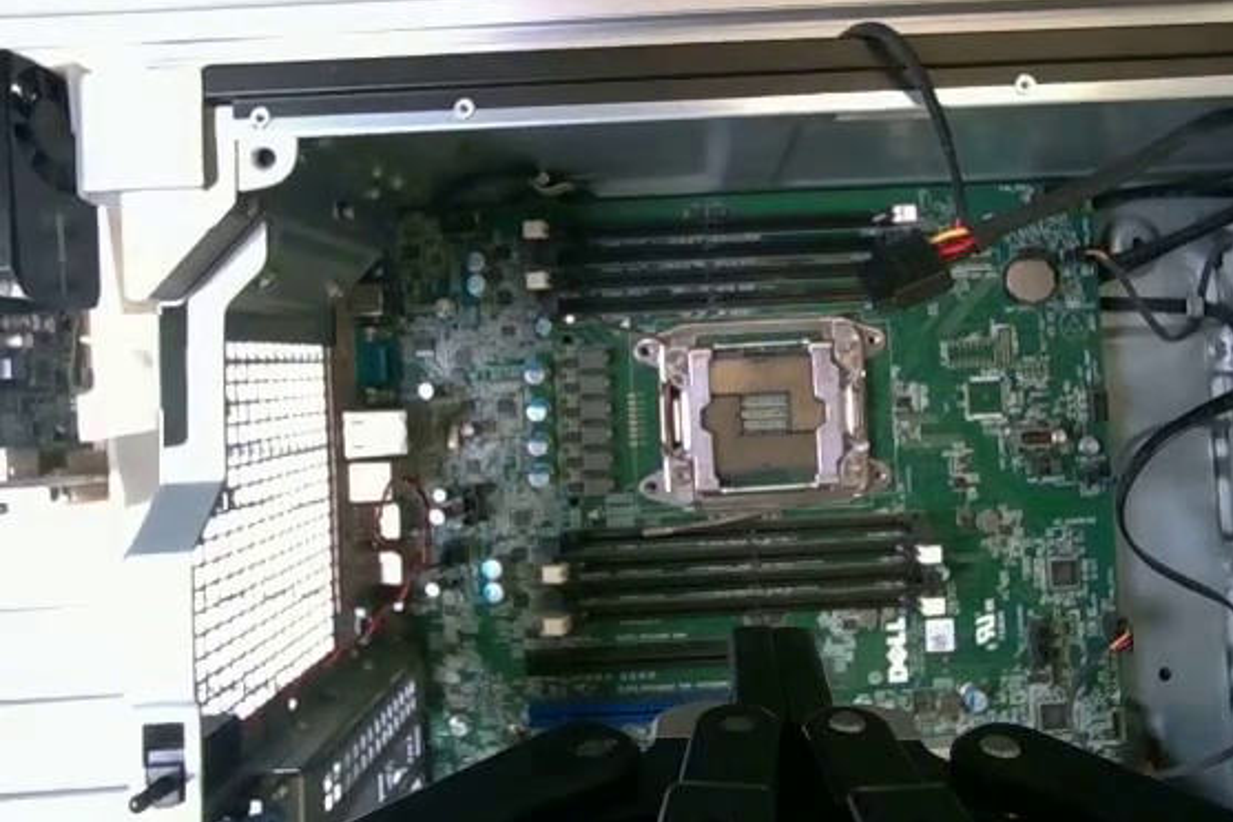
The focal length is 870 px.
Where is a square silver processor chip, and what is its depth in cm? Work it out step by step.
Position in the image: (764, 393)
Endpoints: (661, 419), (865, 409)
Size in the image = sqrt((865 - 661)**2 + (419 - 409)**2) = 204 px
Actual size ~ 8.4 cm
Distance = focal length * actual size / size in the image = 870 * 8.4 / 204 = 35.8 cm
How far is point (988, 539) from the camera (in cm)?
36.1
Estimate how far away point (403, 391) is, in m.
0.361
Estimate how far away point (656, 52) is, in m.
0.213
